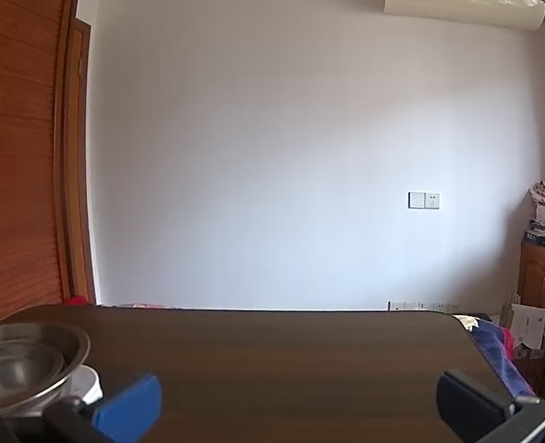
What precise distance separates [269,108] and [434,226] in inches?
46.05

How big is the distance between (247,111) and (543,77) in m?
1.801

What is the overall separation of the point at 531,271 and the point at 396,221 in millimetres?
828

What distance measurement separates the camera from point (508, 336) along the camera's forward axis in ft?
4.271

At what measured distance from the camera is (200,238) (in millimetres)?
2523

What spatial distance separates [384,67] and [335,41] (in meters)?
0.327

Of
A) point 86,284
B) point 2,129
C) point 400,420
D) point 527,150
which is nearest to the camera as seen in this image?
point 400,420

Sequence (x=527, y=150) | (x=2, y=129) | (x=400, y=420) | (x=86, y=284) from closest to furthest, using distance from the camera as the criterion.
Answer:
(x=400, y=420) → (x=2, y=129) → (x=527, y=150) → (x=86, y=284)

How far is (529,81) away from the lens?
2.026m

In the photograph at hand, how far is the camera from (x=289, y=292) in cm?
243.6

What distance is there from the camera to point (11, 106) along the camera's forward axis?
118.0 cm

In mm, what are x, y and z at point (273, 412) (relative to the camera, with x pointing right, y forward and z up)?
(-1, 310, -153)

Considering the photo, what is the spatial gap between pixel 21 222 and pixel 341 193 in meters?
1.661

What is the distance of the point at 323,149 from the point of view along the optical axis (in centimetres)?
233.2

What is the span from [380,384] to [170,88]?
8.142 ft

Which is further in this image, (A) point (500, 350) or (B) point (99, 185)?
(B) point (99, 185)

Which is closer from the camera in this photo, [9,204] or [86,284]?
[9,204]

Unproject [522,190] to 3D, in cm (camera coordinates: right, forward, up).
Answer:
(143.2, 209.2, 22.4)

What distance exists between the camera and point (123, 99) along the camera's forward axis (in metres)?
2.558

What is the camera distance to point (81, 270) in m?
2.429

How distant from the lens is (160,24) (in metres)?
2.478

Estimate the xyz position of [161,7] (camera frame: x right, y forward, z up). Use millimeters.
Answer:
(-759, 2470, 1466)
